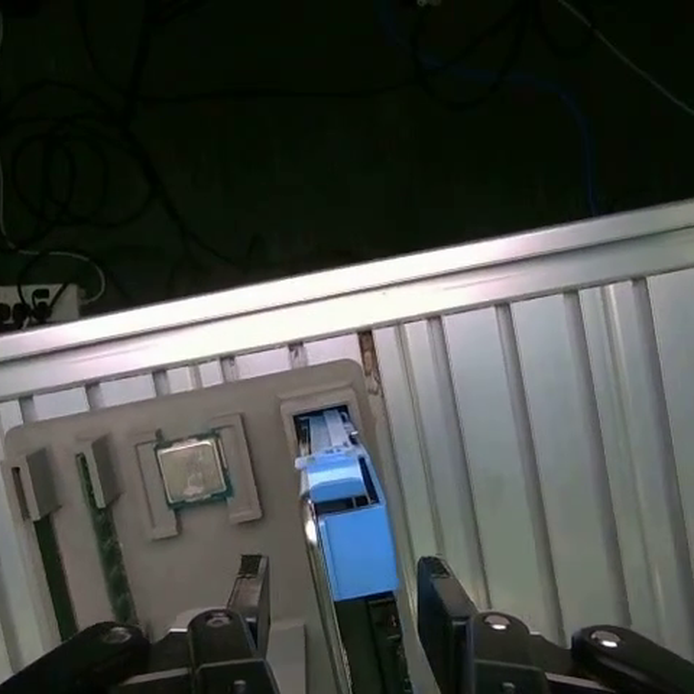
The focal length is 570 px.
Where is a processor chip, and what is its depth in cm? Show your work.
Location: (190, 461)
Edge pixels: (186, 440), (199, 501)
Apparent span = √((199 - 186)² + (501 - 440)²) = 62 px
Physical span ≈ 3.4 cm
Distance from the camera = focal length · physical span / apparent span = 570 · 3.4 / 62 = 31.3 cm
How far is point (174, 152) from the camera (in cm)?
112.8
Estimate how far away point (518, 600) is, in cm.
33.3
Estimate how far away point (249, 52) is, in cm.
111.3
